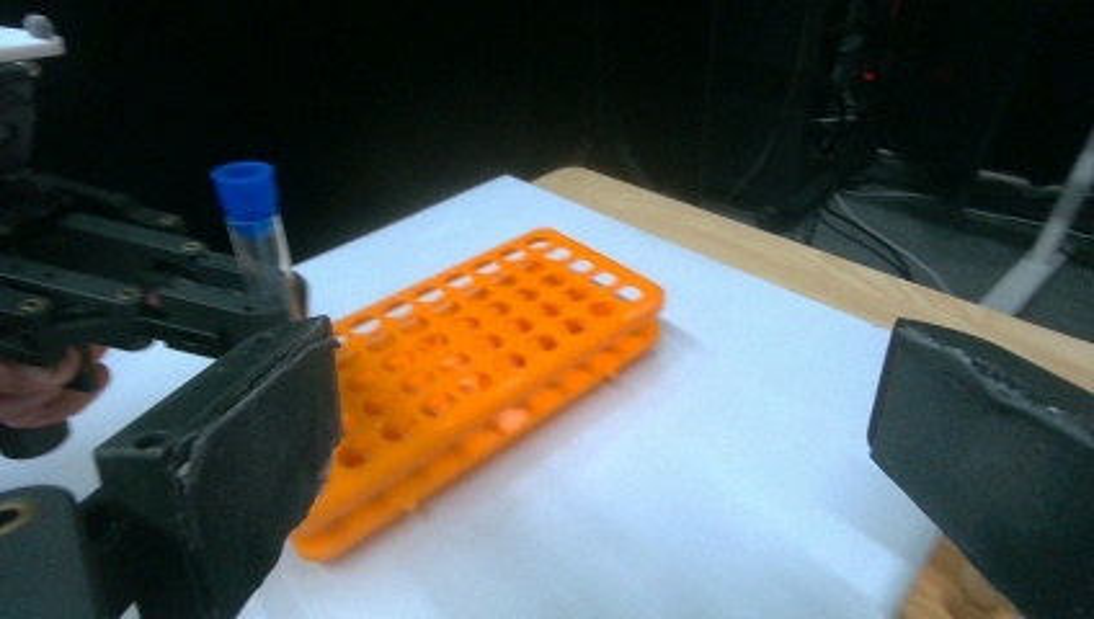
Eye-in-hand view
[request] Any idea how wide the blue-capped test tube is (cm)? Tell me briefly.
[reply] The width of the blue-capped test tube is 1.5 centimetres.
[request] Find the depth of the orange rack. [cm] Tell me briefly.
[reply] The z-distance from the camera to the orange rack is 31.2 centimetres.
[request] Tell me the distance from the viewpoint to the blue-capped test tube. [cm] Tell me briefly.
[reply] The blue-capped test tube sits 16.3 centimetres from the camera.
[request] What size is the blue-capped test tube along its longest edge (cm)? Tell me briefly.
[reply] The true length of the blue-capped test tube, not its pixel size, is 4.4 centimetres.
